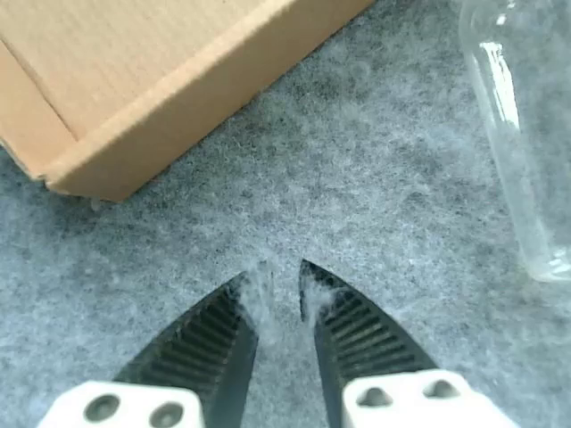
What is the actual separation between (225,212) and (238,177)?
1.3cm

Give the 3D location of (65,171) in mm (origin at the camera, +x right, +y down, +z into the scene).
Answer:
(-52, -10, 97)

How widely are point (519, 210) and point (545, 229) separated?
0.010 m

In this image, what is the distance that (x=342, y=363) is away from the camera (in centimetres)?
9.3

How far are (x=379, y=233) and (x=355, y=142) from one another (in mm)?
32

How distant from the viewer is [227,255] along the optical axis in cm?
13.6

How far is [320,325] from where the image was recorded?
0.107 meters

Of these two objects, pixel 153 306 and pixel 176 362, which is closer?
pixel 176 362

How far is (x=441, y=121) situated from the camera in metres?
0.138

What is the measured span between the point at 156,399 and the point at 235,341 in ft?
0.098

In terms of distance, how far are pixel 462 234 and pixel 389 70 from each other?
61 millimetres

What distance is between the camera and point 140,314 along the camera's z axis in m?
0.135

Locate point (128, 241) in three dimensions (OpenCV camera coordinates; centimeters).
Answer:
(-5.3, 1.0, 13.7)

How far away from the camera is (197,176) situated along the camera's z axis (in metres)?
0.138

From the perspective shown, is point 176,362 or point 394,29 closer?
point 176,362

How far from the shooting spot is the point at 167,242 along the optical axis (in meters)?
0.137

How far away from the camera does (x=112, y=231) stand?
0.138 meters

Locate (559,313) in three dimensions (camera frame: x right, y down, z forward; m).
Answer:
(0.090, 0.033, 0.132)

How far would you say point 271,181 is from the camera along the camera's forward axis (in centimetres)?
13.8

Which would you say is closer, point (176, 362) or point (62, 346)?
point (176, 362)

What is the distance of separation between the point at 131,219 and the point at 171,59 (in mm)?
58
